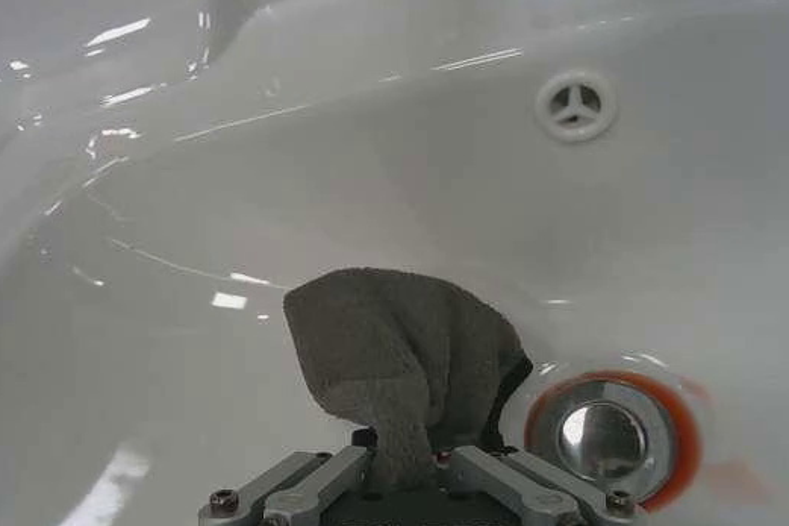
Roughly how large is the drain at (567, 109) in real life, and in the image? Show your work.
Physical span ≈ 2.6 cm
Edge pixels: (539, 121), (612, 92)
Span in pixels = √((612 − 539)² + (121 − 92)²) = 79 px
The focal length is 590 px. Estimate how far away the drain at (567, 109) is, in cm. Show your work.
Distance = focal length × physical span / span in pixels = 590 × 2.6 / 79 = 19.4 cm
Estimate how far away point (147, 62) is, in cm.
31.6
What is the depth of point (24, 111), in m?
0.360
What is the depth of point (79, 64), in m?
0.338
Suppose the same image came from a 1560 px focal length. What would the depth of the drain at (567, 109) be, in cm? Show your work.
Distance = focal length × physical span / span in pixels = 1560 × 2.6 / 79 = 51.3 cm
